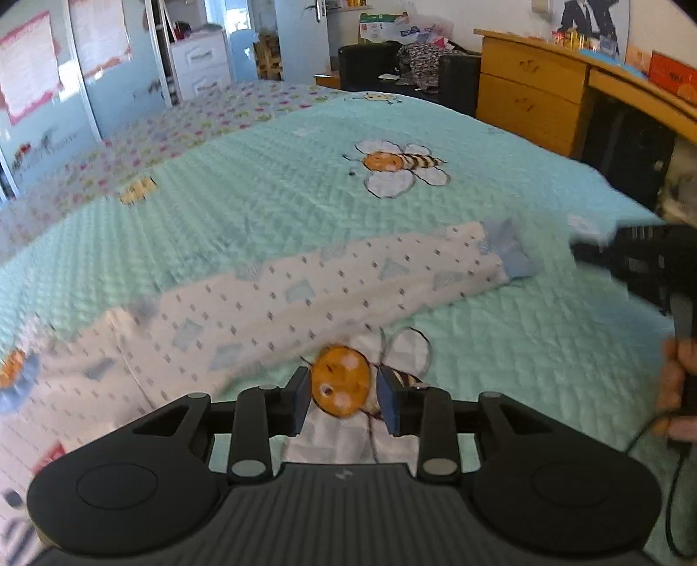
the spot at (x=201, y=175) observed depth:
47.5 centimeters
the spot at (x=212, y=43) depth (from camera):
151.5 centimeters
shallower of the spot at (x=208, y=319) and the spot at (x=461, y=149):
The spot at (x=208, y=319)
